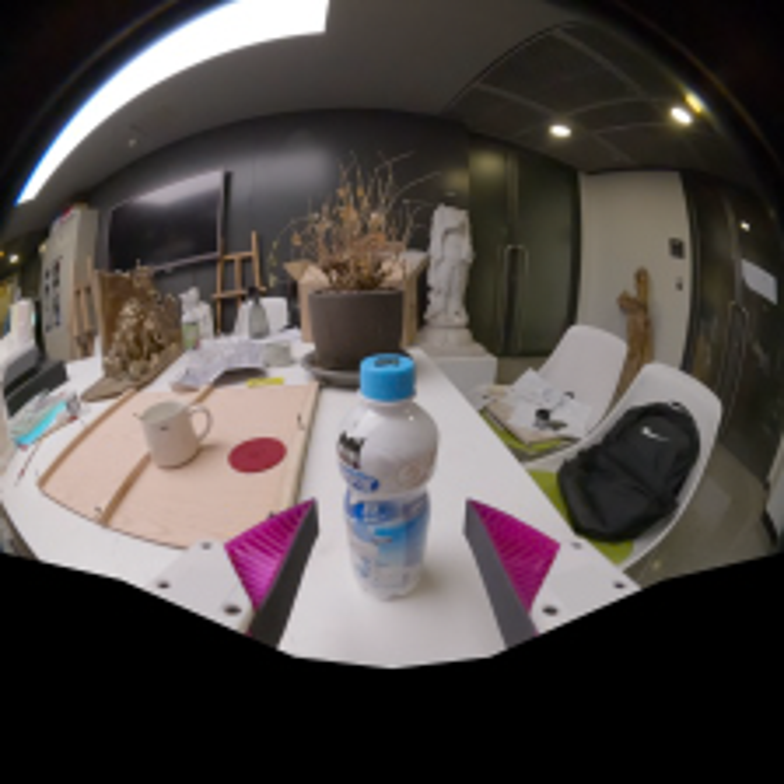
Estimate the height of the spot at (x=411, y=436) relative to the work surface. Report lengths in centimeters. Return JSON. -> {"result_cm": 16.9}
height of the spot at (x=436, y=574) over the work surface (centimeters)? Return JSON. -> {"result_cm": 0.0}
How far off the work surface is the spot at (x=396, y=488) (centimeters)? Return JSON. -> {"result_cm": 14.0}
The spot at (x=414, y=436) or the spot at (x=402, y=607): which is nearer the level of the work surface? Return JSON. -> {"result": "spot at (x=402, y=607)"}
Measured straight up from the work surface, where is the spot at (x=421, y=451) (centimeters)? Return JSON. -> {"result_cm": 16.1}
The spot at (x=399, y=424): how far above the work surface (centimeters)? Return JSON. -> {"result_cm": 17.5}
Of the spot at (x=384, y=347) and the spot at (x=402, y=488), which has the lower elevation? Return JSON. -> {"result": "spot at (x=384, y=347)"}
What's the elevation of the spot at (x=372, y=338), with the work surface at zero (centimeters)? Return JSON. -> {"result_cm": 10.4}
